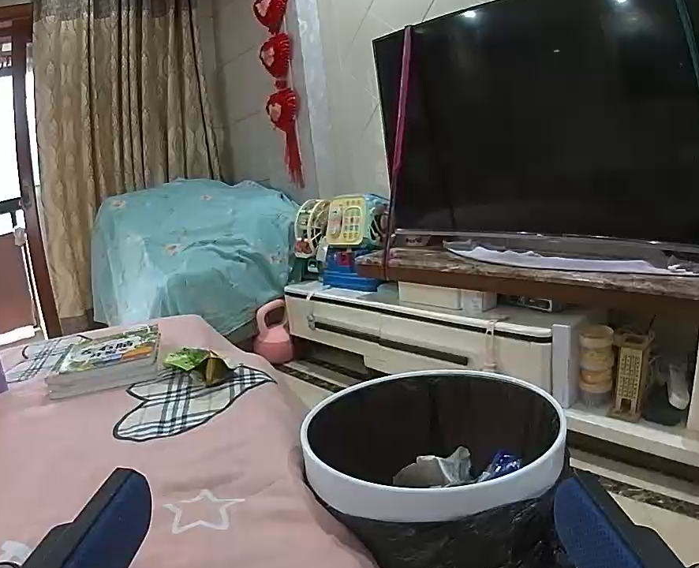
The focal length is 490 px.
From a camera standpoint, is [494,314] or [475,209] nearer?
[494,314]

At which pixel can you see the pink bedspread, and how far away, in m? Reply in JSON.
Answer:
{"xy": [213, 547], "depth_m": 0.268}

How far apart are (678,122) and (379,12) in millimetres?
1296

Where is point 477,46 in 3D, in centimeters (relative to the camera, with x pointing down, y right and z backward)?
(-70.9, 37.2, -127.9)

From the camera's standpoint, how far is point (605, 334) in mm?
1057

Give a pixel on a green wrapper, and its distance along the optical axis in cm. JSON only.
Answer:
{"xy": [199, 361], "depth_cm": 52.8}

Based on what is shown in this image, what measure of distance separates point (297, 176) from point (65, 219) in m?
1.27

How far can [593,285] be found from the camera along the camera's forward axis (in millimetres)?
1009

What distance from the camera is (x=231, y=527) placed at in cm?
28.7

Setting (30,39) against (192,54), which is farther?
(192,54)

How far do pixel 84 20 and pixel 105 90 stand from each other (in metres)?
0.46

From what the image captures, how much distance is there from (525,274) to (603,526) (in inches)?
44.94

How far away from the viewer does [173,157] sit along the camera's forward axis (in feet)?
8.71

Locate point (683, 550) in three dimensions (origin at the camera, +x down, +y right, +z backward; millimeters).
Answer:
(497, 656, -672)

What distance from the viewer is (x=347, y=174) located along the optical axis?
2.11 m

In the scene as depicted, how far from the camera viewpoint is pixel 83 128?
2.25 m

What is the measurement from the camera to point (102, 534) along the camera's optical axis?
0.257 feet

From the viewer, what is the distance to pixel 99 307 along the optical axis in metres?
2.30

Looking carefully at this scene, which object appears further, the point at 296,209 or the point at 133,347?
the point at 296,209

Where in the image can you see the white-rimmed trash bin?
[433,484]
